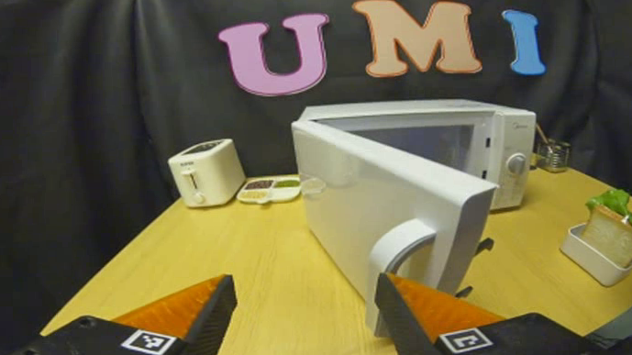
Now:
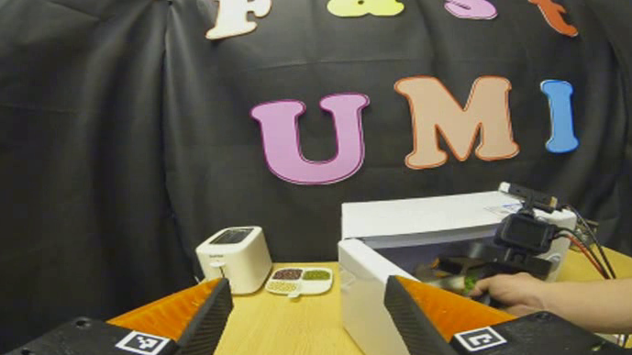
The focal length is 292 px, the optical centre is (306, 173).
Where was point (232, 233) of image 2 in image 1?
[204, 146]
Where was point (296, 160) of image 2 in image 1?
[262, 73]
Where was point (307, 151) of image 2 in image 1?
[272, 65]
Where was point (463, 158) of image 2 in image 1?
[424, 69]
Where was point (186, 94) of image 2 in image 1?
[157, 26]
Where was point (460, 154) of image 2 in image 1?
[421, 65]
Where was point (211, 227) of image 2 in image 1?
[183, 140]
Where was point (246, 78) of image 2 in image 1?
[212, 9]
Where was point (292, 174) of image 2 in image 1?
[258, 87]
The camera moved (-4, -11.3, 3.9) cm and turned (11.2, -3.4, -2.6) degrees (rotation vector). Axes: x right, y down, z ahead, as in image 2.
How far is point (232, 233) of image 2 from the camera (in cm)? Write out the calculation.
Same point in image 1: (204, 146)
Lens distortion: too large to triangulate
Estimated depth ≈ 74.4 cm
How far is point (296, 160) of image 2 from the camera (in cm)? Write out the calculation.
Same point in image 1: (262, 73)
Lens distortion: too large to triangulate
Estimated depth ≈ 76.5 cm
